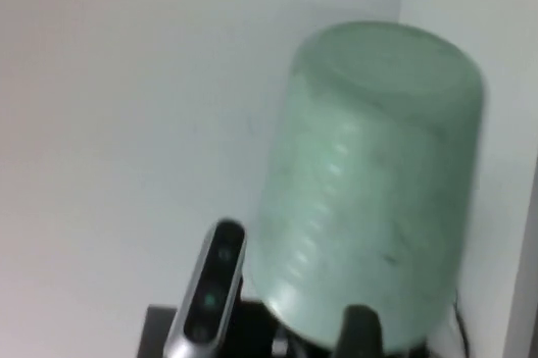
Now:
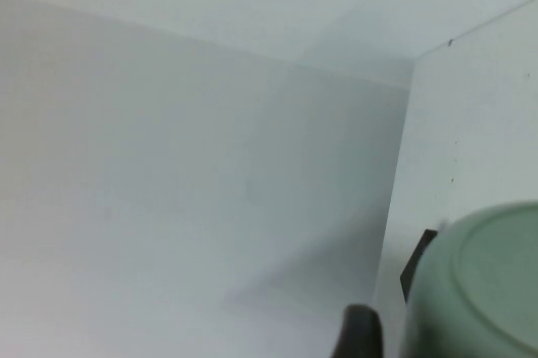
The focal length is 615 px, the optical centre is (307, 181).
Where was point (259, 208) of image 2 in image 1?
[255, 145]
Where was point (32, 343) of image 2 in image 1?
[50, 270]
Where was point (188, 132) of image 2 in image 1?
[185, 74]
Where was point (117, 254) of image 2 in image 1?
[124, 189]
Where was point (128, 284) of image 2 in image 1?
[135, 216]
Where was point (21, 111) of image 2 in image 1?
[28, 57]
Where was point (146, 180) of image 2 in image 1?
[147, 120]
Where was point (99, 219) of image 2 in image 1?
[106, 157]
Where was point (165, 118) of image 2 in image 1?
[163, 61]
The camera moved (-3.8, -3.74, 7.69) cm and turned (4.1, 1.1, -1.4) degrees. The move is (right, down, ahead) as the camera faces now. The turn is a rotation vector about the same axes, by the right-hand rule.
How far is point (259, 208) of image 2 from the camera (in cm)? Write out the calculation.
Match in image 1: (255, 145)
Lens distortion: small
Without the rotation = (255, 145) rotated by (-4.1, -1.1, 1.4) degrees = (244, 188)
Disparity in y = 188 − 208 = -20 px
Pixels from centre = 188 − 181 = 7 px
Depth = (focal length × move down − pixels from centre × move ahead) ÷ disparity = (615 × (-3.74) − 7 × 7.69) ÷ (-20) = (-2300.1 − 53.83) ÷ (-20) = -2353.93 ÷ (-20) = 117.7 cm
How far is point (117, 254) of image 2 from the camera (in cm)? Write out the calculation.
Match in image 1: (124, 189)
Lens distortion: small
Without the rotation = (124, 189) rotated by (-4.1, -1.1, 1.4) degrees = (110, 229)
Disparity in y = 229 − 254 = -25 px
Pixels from centre = 229 − 181 = 48 px
Depth = (focal length × move down − pixels from centre × move ahead) ÷ disparity = (615 × (-3.74) − 48 × 7.69) ÷ (-25) = (-2300.1 − 369.12) ÷ (-25) = -2669.22 ÷ (-25) = 106.8 cm
